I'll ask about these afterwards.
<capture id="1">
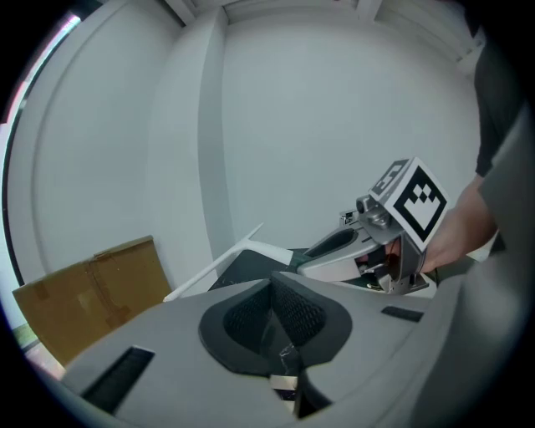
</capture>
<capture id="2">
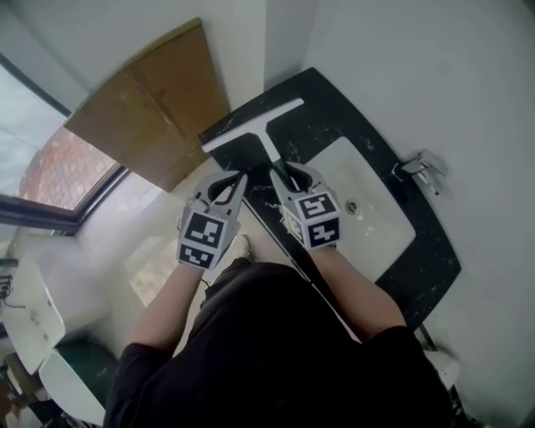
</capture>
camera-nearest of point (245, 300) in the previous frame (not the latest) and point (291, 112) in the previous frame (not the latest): point (245, 300) in the previous frame (not the latest)
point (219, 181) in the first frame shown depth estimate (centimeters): 53.7
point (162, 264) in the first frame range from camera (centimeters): 50.5
